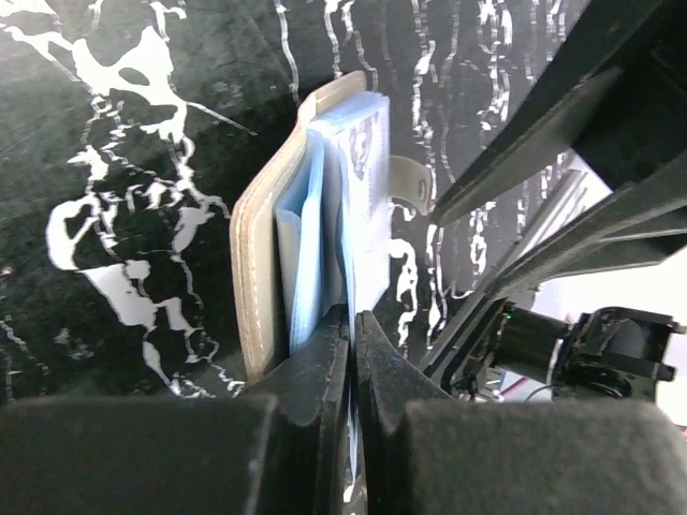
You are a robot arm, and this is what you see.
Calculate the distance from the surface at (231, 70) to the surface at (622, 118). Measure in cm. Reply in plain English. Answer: Close to 14.7 cm.
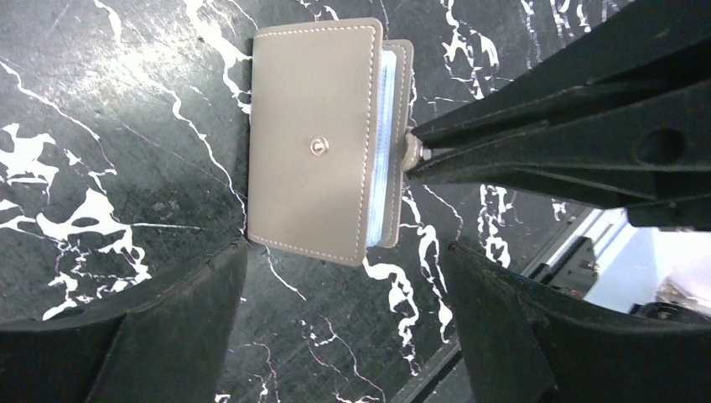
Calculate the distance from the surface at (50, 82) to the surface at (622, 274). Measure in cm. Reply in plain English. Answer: Close to 60.0 cm.
